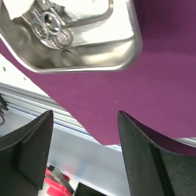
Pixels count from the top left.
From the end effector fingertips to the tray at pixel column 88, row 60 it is 3.9 inches.
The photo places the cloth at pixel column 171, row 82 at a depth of 7.6 inches.
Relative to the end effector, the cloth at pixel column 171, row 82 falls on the right.
